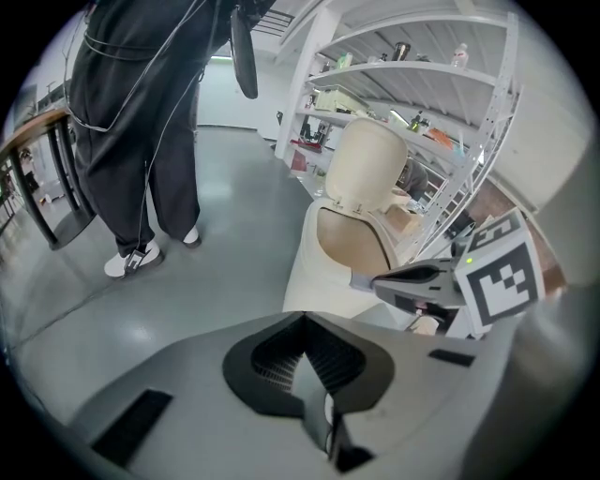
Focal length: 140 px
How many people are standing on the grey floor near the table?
One person
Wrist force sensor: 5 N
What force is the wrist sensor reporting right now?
The wrist force sensor is reporting 5 N.
distance from camera to the bin at 313,262? No need to be exact.
9 inches.
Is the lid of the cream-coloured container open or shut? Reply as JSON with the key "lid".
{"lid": "open"}
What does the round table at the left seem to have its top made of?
The tabletop seems to be made of wood.
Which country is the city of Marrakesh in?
Morocco
